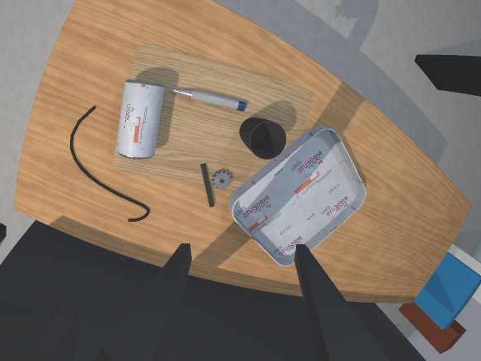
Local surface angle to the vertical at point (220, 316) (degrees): 0°
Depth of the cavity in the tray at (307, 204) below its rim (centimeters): 3cm
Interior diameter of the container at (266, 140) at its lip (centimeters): 6cm
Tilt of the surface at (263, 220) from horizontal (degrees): 0°
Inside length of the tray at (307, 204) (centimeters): 26cm
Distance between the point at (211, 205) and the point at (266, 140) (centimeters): 17cm
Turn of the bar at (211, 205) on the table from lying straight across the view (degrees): 81°
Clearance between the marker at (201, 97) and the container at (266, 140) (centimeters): 2cm
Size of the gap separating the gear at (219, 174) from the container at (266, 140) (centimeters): 6cm
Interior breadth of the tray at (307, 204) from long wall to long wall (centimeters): 23cm
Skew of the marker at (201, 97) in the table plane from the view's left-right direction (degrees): 15°
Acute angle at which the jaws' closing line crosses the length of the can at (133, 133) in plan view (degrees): 78°
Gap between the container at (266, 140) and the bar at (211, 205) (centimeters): 8cm
